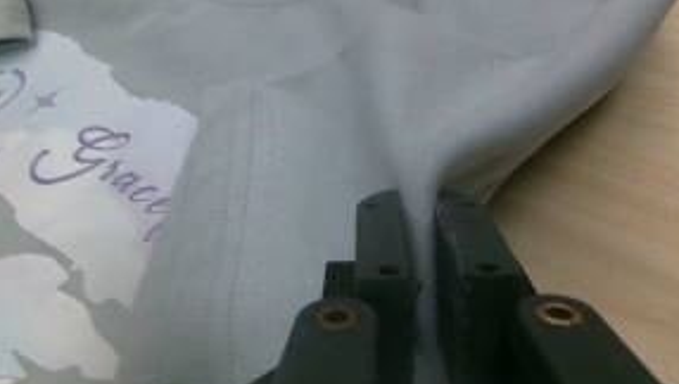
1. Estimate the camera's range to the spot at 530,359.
About 6 cm from the camera.
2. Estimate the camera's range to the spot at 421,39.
About 16 cm from the camera.
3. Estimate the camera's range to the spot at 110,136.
About 18 cm from the camera.
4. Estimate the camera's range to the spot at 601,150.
About 14 cm from the camera.
